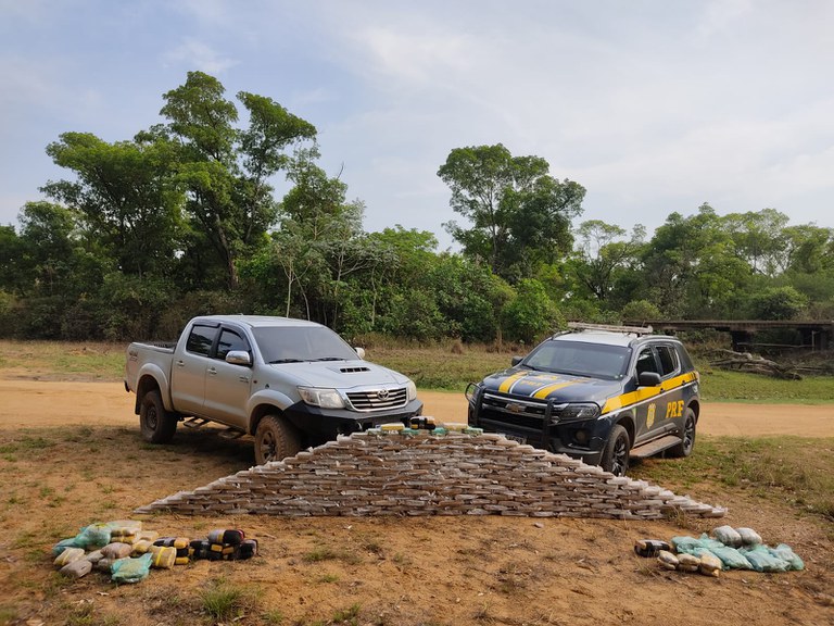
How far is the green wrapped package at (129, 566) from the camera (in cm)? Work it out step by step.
Edges: (110, 570), (152, 561)
True size ≈ 29.5 cm
Size in pixels = √((152 − 110)² + (570 − 561)²) = 43 px
Focal length ≈ 630 px
Depth = focal length × true size ÷ size in pixels = 630 × 29.5 ÷ 43 = 432.2 cm
